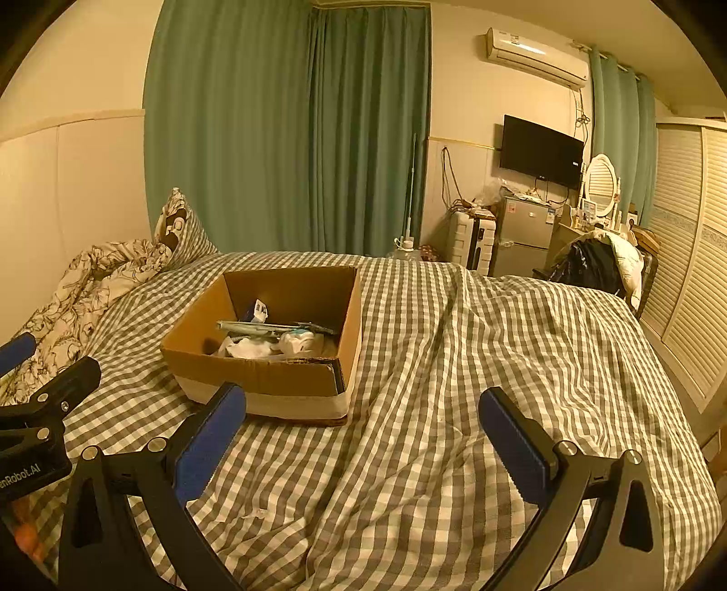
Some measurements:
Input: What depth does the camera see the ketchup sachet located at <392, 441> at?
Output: No ketchup sachet in this image.
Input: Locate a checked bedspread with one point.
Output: <477, 364>
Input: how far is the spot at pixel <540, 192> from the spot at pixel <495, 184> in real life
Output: 17.4 in.
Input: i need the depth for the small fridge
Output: 64.6 in.
